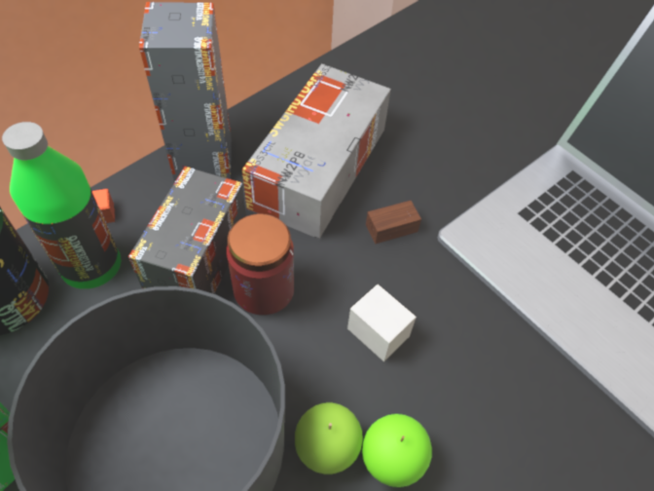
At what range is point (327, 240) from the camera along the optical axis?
0.693m

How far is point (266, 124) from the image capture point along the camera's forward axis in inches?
31.16

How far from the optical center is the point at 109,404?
0.575 meters

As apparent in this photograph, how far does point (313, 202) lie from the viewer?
25.27 inches

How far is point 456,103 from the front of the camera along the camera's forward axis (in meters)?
0.830

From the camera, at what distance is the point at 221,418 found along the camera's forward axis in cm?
57.1

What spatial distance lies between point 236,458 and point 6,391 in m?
0.227

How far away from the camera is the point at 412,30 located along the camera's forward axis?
916 mm

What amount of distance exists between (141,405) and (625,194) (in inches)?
23.80

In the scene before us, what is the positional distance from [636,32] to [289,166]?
43.3 cm

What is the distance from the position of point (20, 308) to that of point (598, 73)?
815mm

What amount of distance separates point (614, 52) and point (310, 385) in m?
0.706

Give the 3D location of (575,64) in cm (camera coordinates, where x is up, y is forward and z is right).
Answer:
(27.1, 88.9, 37.3)

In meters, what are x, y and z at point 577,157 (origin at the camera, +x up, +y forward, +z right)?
(0.114, 0.764, 0.323)

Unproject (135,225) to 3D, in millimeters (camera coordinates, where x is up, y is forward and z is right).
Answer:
(22, 694, -214)

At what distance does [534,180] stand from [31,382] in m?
0.582

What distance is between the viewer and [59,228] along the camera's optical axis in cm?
55.9

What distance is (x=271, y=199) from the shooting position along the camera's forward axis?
26.53 inches
